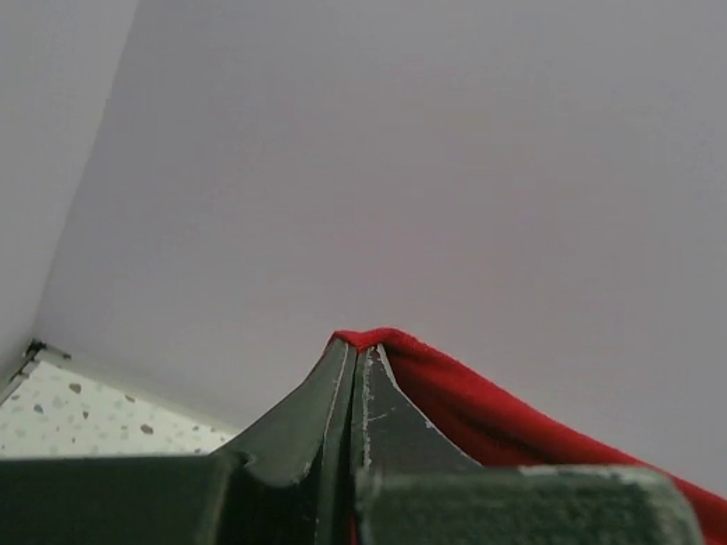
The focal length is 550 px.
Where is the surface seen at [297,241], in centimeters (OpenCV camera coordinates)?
(-8.8, -4.2, 72.9)

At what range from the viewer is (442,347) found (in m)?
0.799

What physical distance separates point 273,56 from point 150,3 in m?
0.143

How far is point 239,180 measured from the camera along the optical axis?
2.274 feet

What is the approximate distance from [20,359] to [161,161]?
0.364 m

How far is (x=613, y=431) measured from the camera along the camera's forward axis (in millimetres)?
863

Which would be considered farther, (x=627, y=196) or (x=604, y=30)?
(x=627, y=196)

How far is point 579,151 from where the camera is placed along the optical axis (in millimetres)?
651

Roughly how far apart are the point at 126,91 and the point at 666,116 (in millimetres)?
642

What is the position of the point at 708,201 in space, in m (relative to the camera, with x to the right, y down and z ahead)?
(0.443, -0.091, 0.674)

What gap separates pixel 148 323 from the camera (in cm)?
80.1

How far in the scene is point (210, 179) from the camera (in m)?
0.694

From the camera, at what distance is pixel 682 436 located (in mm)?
864

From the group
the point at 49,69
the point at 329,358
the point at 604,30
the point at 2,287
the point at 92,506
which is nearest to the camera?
the point at 92,506

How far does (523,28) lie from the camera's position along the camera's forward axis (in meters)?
0.588

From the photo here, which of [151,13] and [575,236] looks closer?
[151,13]

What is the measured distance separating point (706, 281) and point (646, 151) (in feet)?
0.728

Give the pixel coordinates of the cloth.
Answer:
[491, 410]
